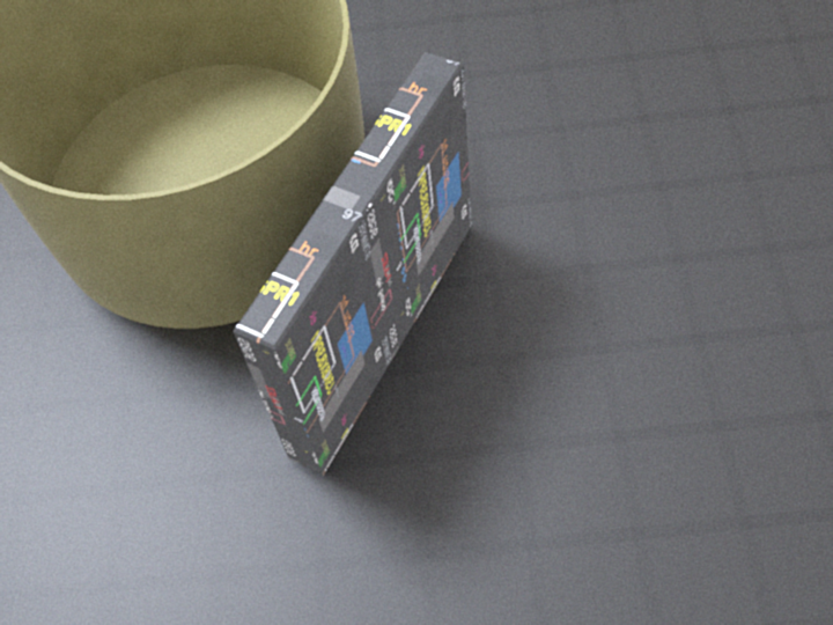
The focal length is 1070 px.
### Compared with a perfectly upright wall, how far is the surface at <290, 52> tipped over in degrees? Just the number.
3

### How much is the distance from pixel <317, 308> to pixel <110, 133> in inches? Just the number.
7

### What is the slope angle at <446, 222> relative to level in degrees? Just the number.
90

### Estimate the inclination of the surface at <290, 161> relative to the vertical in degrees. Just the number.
0

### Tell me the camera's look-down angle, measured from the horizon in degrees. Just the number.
58

